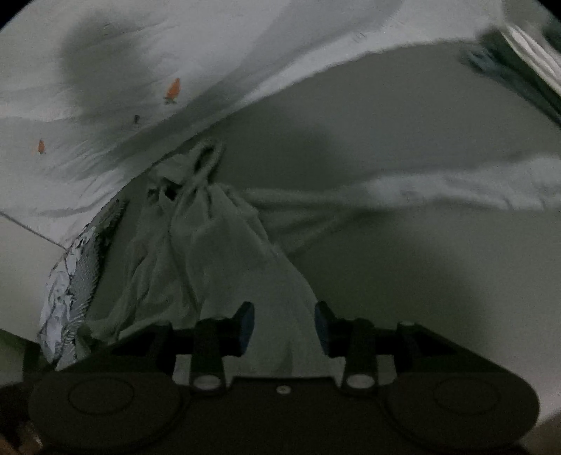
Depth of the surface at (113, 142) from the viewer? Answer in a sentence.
The surface at (113, 142) appears at a camera distance of 52.2cm.

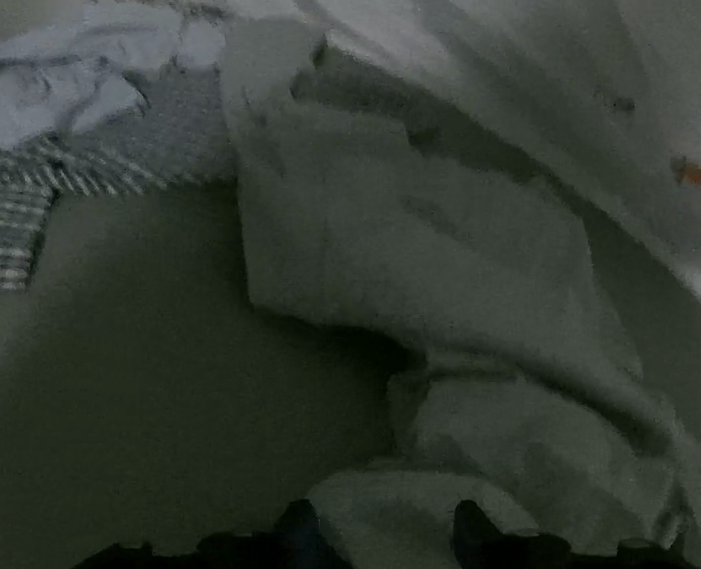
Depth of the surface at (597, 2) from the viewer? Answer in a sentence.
The surface at (597, 2) appears at a camera distance of 46.2cm.

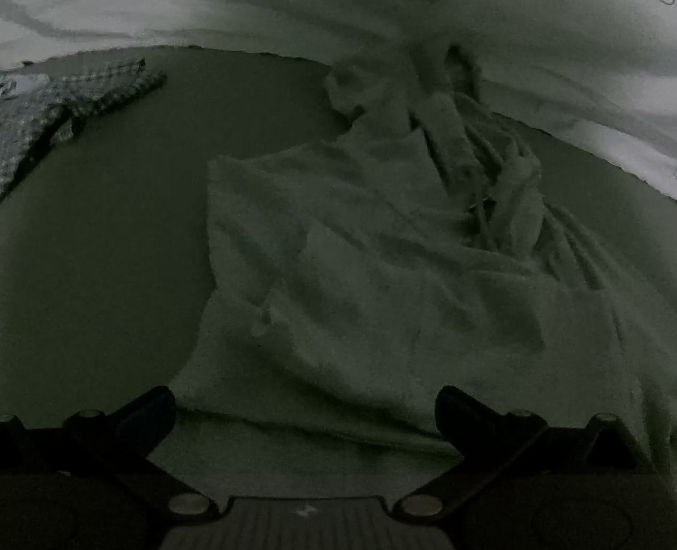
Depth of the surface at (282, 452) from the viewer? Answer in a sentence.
The surface at (282, 452) appears at a camera distance of 17.4cm.

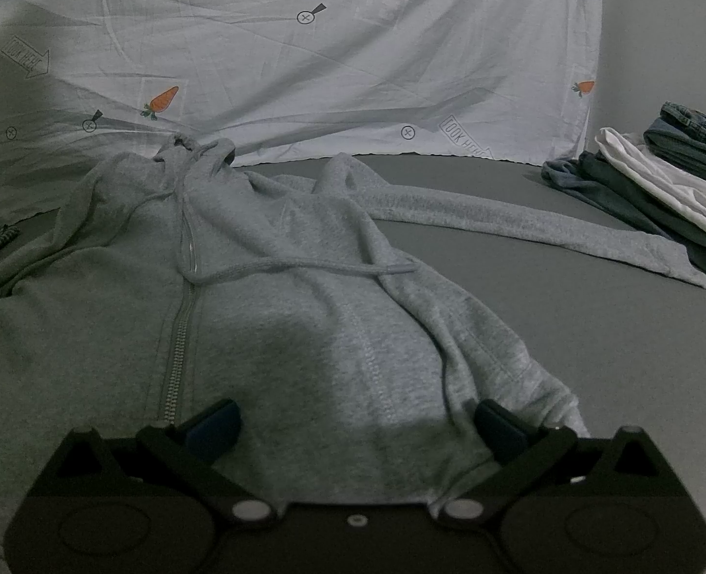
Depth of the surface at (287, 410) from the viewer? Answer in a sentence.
The surface at (287, 410) appears at a camera distance of 13.3cm.

